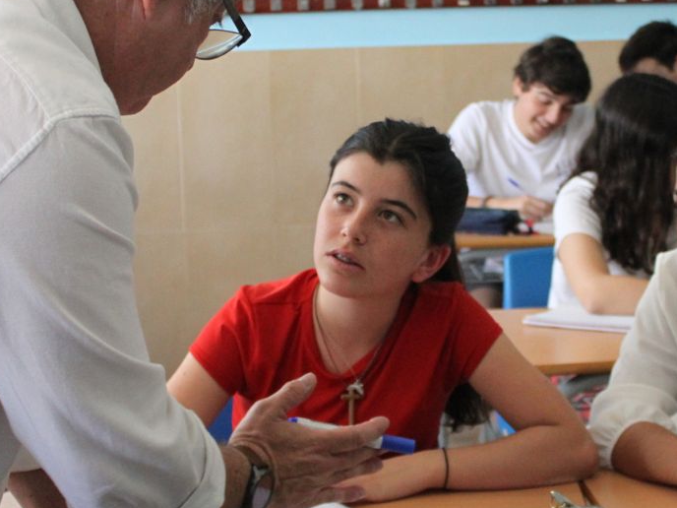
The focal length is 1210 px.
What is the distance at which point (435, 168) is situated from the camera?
2.08m

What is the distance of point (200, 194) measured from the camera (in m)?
5.05

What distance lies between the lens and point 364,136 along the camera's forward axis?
2095 millimetres

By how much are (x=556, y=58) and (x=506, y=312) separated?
166cm

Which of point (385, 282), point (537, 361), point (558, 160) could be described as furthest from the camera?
point (558, 160)

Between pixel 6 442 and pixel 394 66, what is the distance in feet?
12.9

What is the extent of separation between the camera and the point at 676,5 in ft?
16.1

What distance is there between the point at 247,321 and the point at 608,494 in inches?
26.3

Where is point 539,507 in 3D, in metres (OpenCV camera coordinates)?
(0.28, 0.35, 1.66)

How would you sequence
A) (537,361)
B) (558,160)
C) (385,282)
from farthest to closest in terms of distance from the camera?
(558,160) > (537,361) > (385,282)

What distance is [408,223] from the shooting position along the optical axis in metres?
2.03

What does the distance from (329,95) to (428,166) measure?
2.95m

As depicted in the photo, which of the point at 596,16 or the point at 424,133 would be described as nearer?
the point at 424,133

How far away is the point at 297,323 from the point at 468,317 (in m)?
0.29

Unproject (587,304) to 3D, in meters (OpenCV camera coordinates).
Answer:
(0.61, 0.12, 2.91)

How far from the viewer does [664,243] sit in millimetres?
3074

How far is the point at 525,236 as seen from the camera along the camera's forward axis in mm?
4199

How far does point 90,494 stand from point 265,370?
98 centimetres

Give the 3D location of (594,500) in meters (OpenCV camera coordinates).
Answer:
(0.36, 0.35, 1.70)

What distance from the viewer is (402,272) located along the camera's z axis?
202 cm

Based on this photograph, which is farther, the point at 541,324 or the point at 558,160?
the point at 558,160

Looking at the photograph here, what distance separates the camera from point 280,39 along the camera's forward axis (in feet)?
16.3

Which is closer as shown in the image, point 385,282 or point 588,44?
point 385,282
